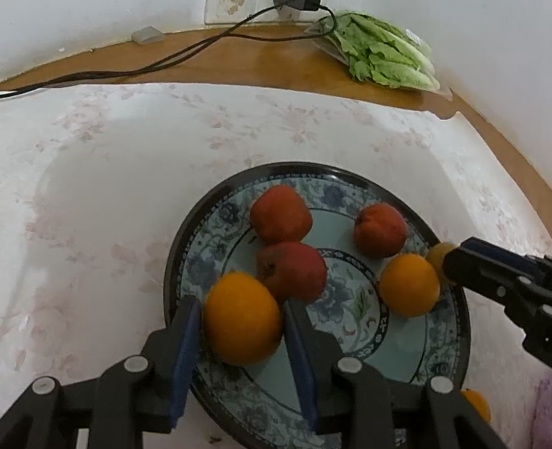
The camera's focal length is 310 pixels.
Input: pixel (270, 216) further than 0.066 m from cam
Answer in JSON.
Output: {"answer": true}
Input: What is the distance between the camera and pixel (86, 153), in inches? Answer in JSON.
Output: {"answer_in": 7.2}
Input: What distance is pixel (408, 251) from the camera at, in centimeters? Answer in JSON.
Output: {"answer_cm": 19.5}
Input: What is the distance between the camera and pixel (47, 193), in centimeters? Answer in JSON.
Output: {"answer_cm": 15.3}
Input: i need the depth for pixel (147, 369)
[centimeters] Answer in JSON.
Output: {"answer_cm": 7.1}
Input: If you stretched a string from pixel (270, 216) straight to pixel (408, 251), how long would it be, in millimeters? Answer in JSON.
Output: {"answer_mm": 104}
